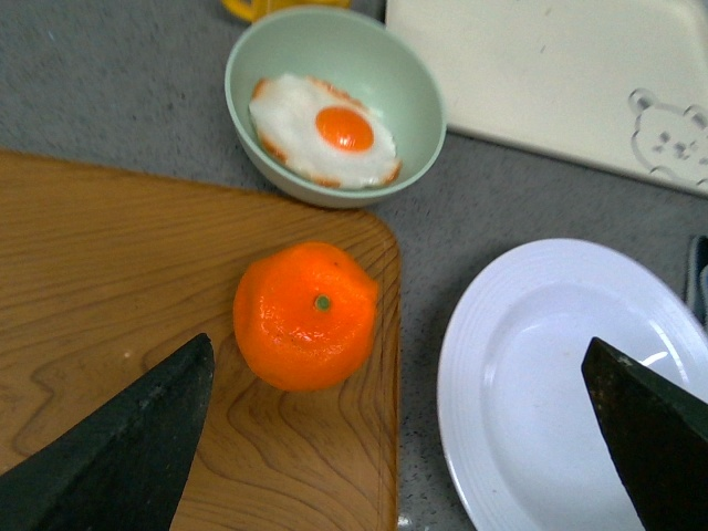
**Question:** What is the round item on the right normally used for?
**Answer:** Serving food

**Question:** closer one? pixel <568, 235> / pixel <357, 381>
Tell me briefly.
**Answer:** That would be pixel <357, 381>.

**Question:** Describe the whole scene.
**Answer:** An orange fruit sits on a wooden board, with a pale green bowl holding a fried egg just behind it. An empty white plate is on the right, and a cream board or tray with a bear drawing is at the top right. Two dark gripper fingers reach in from the bottom corners over a grey surface.

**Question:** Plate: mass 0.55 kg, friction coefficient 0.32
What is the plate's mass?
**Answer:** 0.55 kg

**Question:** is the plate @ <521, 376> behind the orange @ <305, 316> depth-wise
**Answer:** yes

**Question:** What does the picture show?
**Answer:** A robot gripper's view of a table with an orange fruit on a wooden board, a fried egg in a green bowl, and an empty white plate.

